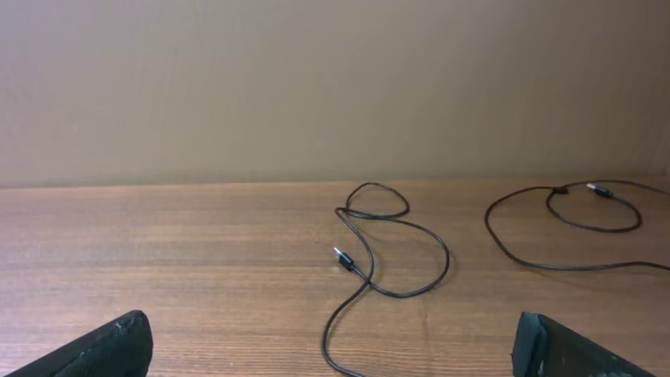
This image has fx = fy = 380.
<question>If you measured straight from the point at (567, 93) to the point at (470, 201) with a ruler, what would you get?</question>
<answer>228mm</answer>
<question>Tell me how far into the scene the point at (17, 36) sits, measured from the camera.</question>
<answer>570mm</answer>
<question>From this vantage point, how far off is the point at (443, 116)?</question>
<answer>597mm</answer>
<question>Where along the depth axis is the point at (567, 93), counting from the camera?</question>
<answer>574mm</answer>
